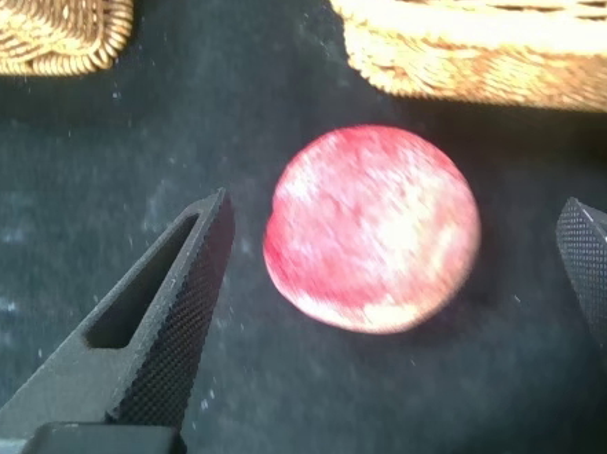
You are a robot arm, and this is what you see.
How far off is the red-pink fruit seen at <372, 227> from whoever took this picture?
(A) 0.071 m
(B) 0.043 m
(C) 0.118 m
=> (C) 0.118 m
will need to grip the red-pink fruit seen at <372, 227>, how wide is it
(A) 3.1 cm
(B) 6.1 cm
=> (B) 6.1 cm
